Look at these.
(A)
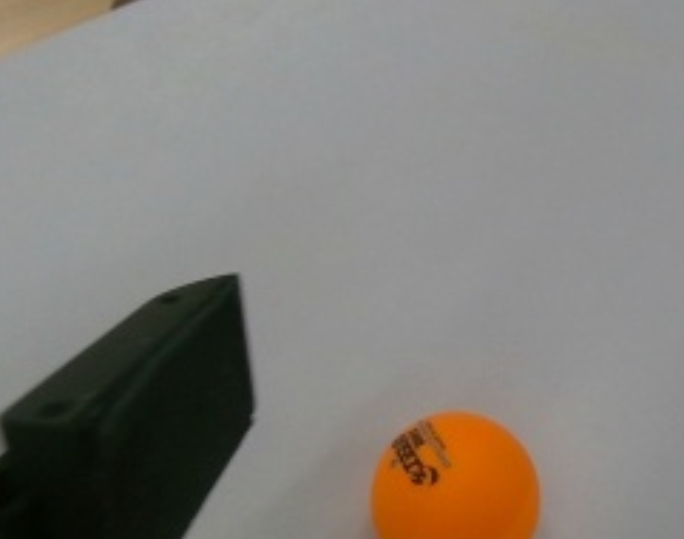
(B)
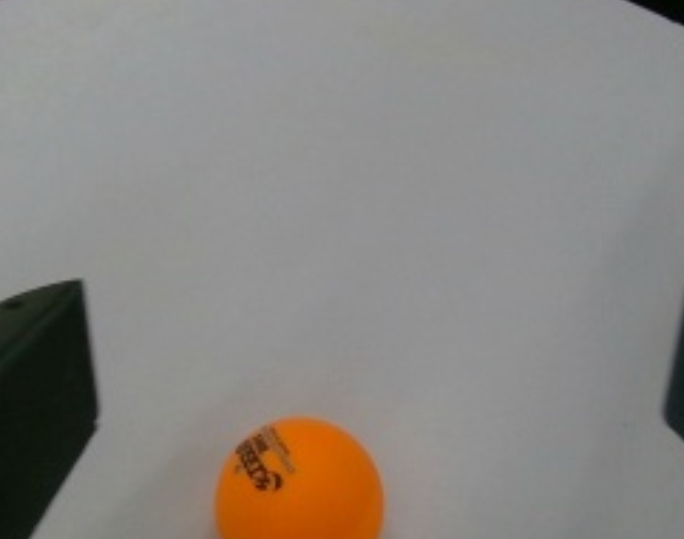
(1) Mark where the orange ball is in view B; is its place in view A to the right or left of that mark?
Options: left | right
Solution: right
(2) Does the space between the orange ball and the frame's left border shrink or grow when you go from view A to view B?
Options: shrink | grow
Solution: shrink
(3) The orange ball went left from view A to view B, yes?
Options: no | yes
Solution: yes
